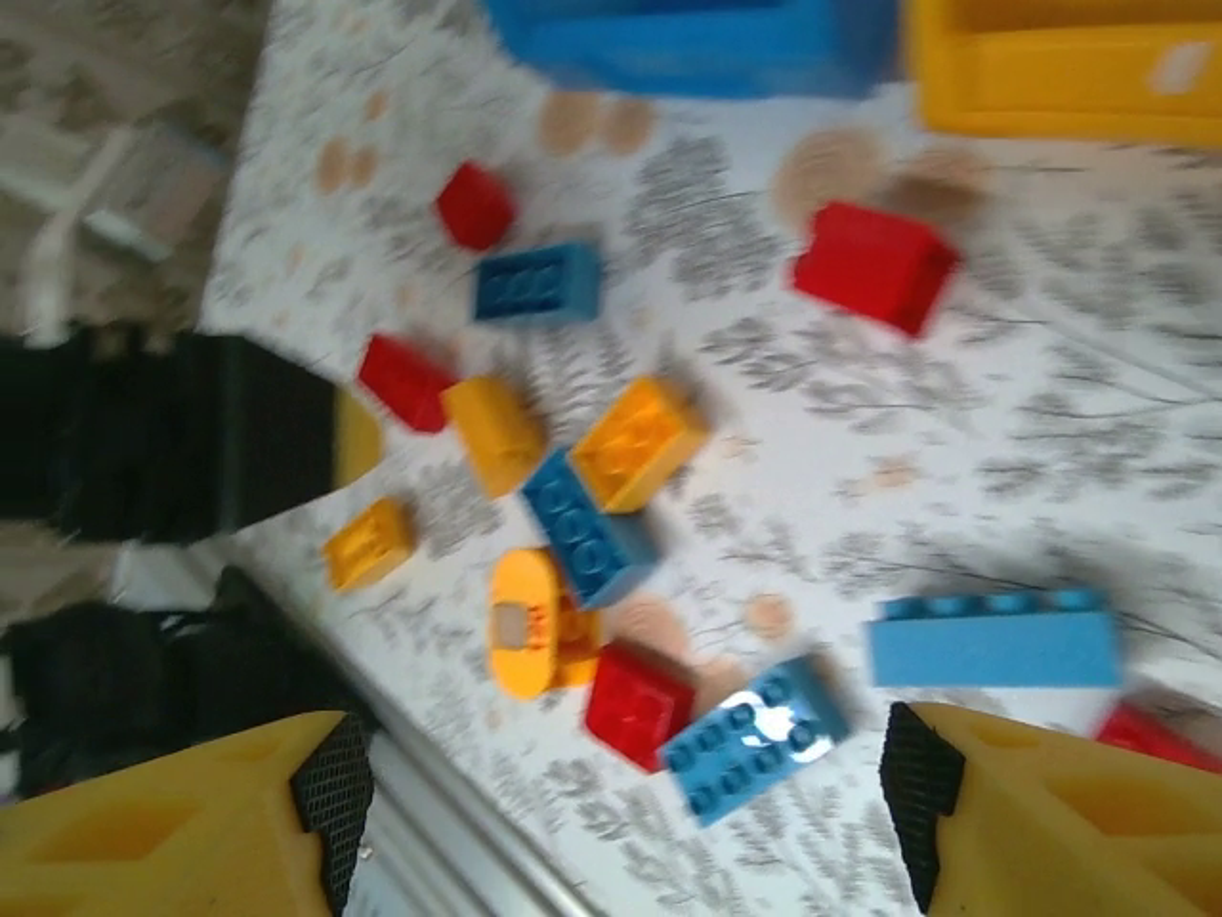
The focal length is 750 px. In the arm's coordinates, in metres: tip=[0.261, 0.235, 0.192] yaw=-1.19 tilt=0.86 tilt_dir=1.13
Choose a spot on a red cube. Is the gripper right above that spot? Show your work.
Red cube: at (875, 262)
Where the gripper would land: (948, 640)
Error right in the image ≈ -0.012 m
Error up in the image ≈ 0.113 m
Image right, in the arm's axes = (cos(yaw), sin(yaw)) = (cos(-1.19), sin(-1.19)) = (0.372, -0.928)
Image up, in the arm's axes = (-sin(yaw), cos(yaw)) = (0.928, 0.372)
Move = error right × image right + error up × image up = -0.012 × (0.372, -0.928) + 0.113 × (0.928, 0.372) = (0.100, 0.053) m
New position = tip + move = (0.261, 0.235) + (0.100, 0.053) = (0.361, 0.288) m
Distance to move = √(0.100² + 0.053²) = 0.113 m
Lined up (within 0.02 m)? 0.113 ≥ 0.02, so no
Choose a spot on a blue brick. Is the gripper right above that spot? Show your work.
Blue brick: at (778, 725)
Where the gripper would land: (948, 640)
Error right in the image ≈ -0.060 m
Error up in the image ≈ -0.032 m
Image right, in the arm's axes = (cos(yaw), sin(yaw)) = (cos(-1.19), sin(-1.19)) = (0.372, -0.928)
Image up, in the arm's axes = (-sin(yaw), cos(yaw)) = (0.928, 0.372)
Move = error right × image right + error up × image up = -0.060 × (0.372, -0.928) + (-0.032) × (0.928, 0.372) = (-0.052, 0.044) m
New position = tip + move = (0.261, 0.235) + (-0.052, 0.044) = (0.209, 0.279) m
Distance to move = √((-0.052)² + 0.044²) = 0.068 m
Lined up (within 0.02 m)? 0.068 ≥ 0.02, so no
